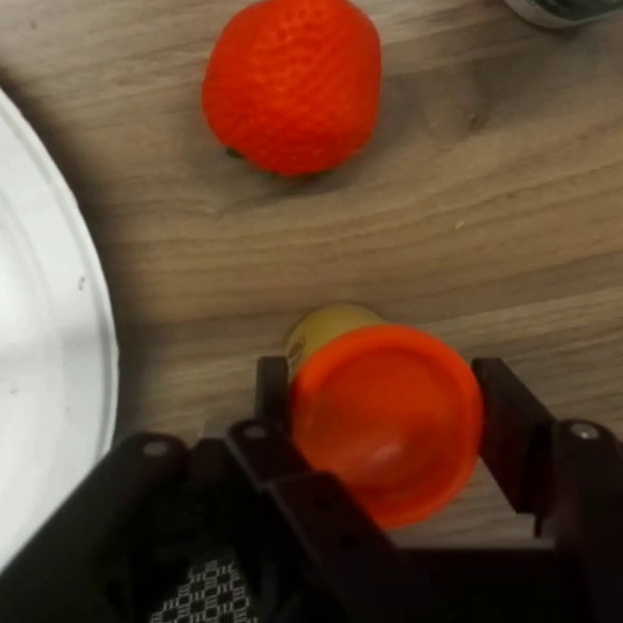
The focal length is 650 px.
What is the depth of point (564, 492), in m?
0.103
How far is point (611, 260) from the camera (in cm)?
20.6
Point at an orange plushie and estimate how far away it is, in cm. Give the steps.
Position in the image: (296, 84)
Endpoints: (202, 82), (380, 82)
Apparent span = 380 - 202 = 178 px
Real span ~ 4.3 cm
Depth = focal length * real span / apparent span = 650 * 4.3 / 178 = 15.7 cm
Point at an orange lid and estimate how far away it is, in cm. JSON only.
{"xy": [393, 429], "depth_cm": 15.6}
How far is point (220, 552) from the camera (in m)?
0.121
